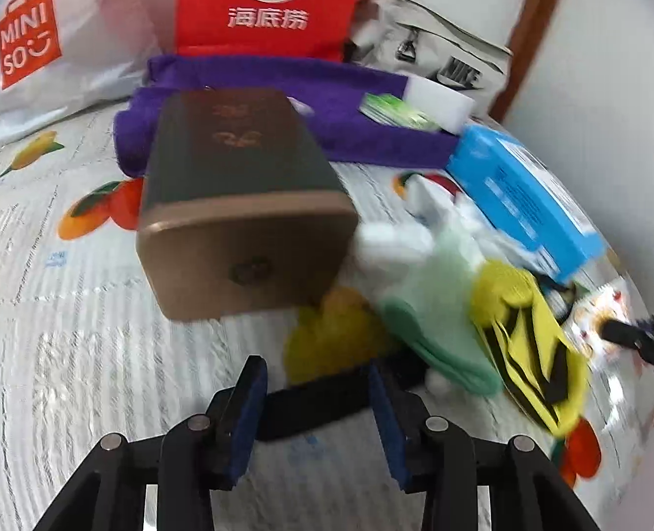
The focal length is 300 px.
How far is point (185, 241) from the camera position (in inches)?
3.49

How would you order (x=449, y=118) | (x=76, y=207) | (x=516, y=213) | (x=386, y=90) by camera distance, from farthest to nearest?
(x=386, y=90) > (x=449, y=118) > (x=516, y=213) > (x=76, y=207)

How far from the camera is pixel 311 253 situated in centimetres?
11.7

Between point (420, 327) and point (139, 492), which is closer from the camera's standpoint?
point (139, 492)

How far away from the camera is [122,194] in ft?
0.54

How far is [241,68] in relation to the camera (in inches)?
11.79

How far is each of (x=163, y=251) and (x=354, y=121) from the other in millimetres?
179

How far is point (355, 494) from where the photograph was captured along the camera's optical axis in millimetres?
94

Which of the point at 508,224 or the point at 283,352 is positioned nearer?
the point at 283,352

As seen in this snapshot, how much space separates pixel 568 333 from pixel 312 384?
0.21 meters

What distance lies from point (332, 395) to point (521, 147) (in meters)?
0.30

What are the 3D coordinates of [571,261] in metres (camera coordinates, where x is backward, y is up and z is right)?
(-0.171, 0.007, 0.182)

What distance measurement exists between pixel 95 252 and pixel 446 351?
18.8 cm

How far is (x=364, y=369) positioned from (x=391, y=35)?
46.3 cm

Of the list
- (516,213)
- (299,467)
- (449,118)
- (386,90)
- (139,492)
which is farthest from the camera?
(386,90)

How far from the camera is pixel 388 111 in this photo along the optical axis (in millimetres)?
281

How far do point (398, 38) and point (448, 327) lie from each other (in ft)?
1.45

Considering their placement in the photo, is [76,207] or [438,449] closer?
[438,449]

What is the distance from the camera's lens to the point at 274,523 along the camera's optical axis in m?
0.08

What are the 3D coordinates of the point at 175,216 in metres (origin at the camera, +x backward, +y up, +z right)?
(-0.084, 0.016, -0.047)

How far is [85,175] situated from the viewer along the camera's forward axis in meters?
0.17

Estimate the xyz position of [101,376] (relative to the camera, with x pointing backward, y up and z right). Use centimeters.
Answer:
(-9.7, -4.6, -9.8)

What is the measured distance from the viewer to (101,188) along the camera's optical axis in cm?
16.3
